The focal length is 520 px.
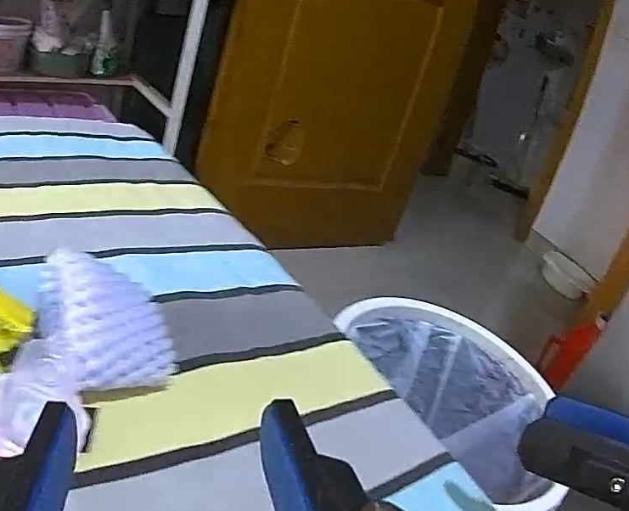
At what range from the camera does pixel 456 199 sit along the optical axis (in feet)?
9.117

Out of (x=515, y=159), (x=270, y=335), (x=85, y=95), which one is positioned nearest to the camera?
(x=270, y=335)

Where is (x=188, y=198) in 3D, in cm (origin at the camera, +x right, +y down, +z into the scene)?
(-10.3, -4.8, 42.1)

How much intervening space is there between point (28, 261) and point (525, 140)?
3879mm

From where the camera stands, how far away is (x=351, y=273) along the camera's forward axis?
5.153ft

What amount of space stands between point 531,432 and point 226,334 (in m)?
0.181

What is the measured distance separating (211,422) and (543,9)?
3.766 metres

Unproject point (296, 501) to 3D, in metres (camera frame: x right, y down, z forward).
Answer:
(-0.001, 0.044, 0.087)

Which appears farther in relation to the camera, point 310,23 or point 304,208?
point 304,208

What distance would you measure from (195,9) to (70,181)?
2.250ft

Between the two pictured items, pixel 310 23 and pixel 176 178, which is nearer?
pixel 176 178

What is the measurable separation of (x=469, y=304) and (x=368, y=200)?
487 mm

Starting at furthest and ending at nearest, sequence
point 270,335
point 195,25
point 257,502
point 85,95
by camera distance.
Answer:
point 85,95 → point 195,25 → point 270,335 → point 257,502

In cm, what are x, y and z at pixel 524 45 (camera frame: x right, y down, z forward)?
(149.9, -137.8, 314.4)

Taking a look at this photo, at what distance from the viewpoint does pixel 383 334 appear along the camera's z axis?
490 millimetres

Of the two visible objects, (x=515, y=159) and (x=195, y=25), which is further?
(x=515, y=159)

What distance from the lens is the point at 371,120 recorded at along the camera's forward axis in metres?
1.465

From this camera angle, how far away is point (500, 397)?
1.592 ft

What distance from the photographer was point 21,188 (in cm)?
34.1

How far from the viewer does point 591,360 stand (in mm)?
719

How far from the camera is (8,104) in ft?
3.246

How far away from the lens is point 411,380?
1.710ft

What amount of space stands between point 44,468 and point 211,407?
0.528 feet
